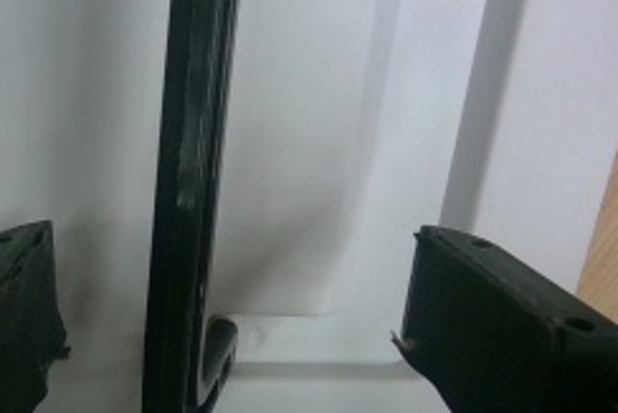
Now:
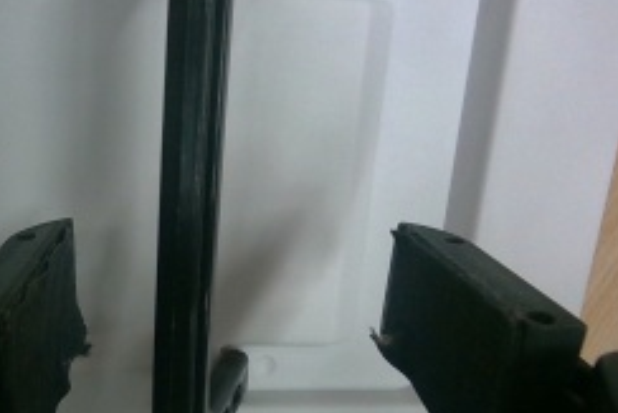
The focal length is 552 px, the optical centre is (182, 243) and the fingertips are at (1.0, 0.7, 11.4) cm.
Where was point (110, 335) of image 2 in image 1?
[91, 302]
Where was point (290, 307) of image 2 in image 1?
[282, 277]
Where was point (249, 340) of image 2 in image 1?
[238, 310]
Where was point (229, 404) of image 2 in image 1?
[218, 375]
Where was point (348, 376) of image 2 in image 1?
[342, 349]
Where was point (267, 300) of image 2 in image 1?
[258, 271]
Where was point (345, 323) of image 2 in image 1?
[339, 293]
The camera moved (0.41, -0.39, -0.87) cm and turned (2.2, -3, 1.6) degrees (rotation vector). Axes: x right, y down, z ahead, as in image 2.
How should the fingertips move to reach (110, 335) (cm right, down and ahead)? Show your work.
In image 1: (91, 302)
Lens distortion: small
With the camera's turn undone = (91, 302) rotated by (-2.2, 3, -1.6) degrees = (122, 325)
Shift in x = 122 - 110 = 12 px
Pixels from centre = 122 - 182 = -60 px
Depth = (focal length * move right - pixels from centre * move ahead) / shift = (552 * 0.41 - (-60) * (-0.87)) / 12 = (226.32 - 52.2) / 12 = 174.12 / 12 = 14.5 cm
Right of the camera = (x - centre x) * depth / focal length = (110 - 182) * 14.5 / 552 = -1.9 cm
Down from the camera = (y - centre y) * depth / focal length = (335 - 243) * 14.5 / 552 = 2.4 cm
Offset = (right, down, depth) - fingertips = (-1.9, 2.4, 14.5) - (1.0, 0.7, 11.4) = (-2.9, 1.7, 3.1) cm
Would closing now pinch that exact spot? no
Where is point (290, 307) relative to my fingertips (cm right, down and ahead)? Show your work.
In image 1: (282, 277)
Lens distortion: small
With the camera's turn undone = (282, 277) rotated by (-2.2, 3, -1.6) degrees = (314, 296)
Shift in x = 314 - 290 = 24 px
Pixels from centre = 314 - 182 = 132 px
Depth = (focal length * move right - pixels from centre * move ahead) / shift = (552 * 0.41 - 132 * (-0.87)) / 24 = (226.32 - (-114.84)) / 24 = 341.16 / 24 = 14.2 cm
Right of the camera = (x - centre x) * depth / focal length = (290 - 182) * 14.2 / 552 = 2.8 cm
Down from the camera = (y - centre y) * depth / focal length = (307 - 243) * 14.2 / 552 = 1.6 cm
Offset = (right, down, depth) - fingertips = (2.8, 1.6, 14.2) - (1.0, 0.7, 11.4) = (1.8, 0.9, 2.8) cm
Would closing now pinch that exact spot? no
